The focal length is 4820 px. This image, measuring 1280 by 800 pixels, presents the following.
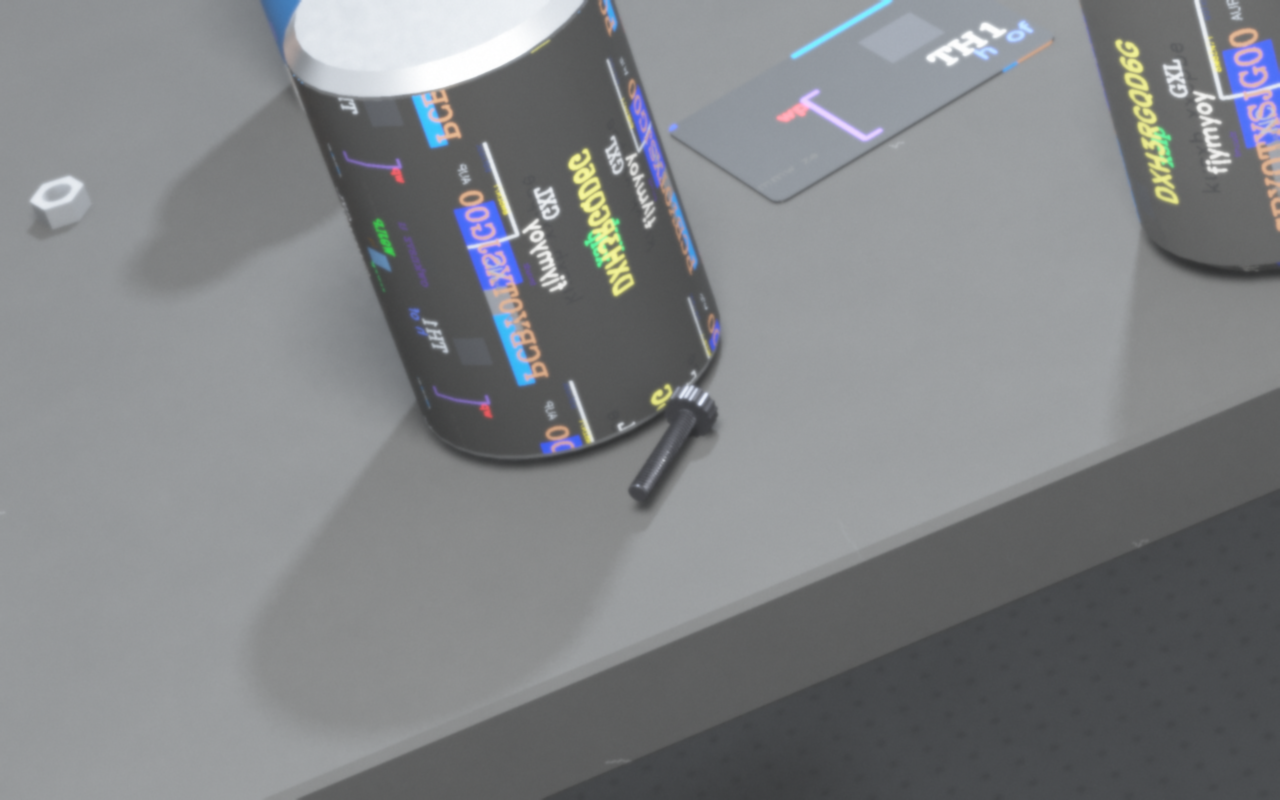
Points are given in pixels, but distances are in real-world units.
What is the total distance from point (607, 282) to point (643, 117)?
3.8 centimetres

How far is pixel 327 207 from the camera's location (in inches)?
48.47

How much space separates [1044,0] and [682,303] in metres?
0.16

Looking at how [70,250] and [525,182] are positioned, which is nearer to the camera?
[525,182]

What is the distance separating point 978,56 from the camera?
1199 mm

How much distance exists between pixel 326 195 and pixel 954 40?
166 millimetres

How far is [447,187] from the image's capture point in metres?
1.06

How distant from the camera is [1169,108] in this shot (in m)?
1.07

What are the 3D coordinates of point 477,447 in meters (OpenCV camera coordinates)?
(-0.038, 0.011, 1.114)

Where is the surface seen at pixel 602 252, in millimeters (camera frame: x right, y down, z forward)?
(-8, -33, 1083)

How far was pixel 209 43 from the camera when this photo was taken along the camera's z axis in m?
1.32

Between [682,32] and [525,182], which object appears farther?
[682,32]

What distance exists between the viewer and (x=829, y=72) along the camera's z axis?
1213 mm

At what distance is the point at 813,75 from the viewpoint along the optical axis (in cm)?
121.4

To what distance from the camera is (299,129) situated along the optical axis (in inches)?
49.87

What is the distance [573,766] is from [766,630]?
52 millimetres

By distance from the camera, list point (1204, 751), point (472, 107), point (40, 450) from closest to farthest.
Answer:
point (472, 107)
point (40, 450)
point (1204, 751)
